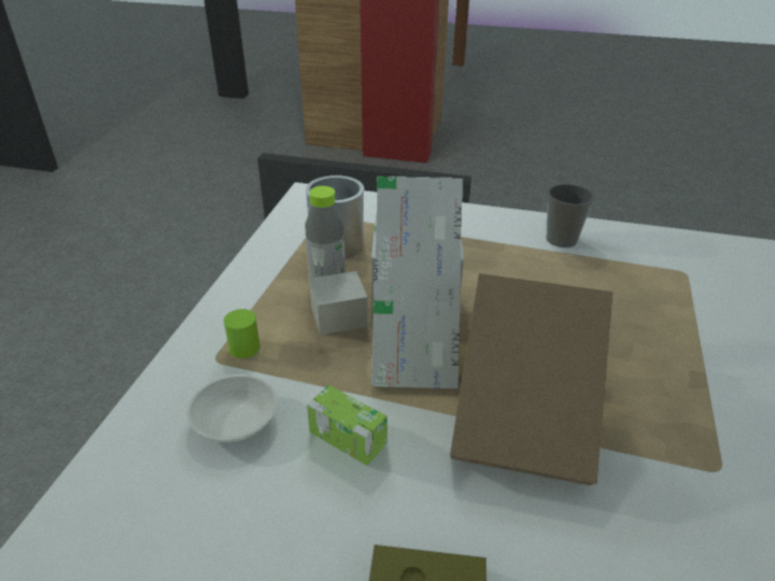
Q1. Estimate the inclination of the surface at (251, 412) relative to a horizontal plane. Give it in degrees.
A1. About 1°.

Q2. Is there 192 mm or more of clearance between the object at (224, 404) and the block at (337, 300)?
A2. No.

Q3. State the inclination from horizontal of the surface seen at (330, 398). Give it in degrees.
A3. About 0°.

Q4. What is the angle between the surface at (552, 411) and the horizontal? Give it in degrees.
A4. About 34°.

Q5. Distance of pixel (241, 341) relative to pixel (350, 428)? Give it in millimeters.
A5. About 191 mm.

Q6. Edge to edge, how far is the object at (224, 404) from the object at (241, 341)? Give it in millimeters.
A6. About 49 mm.

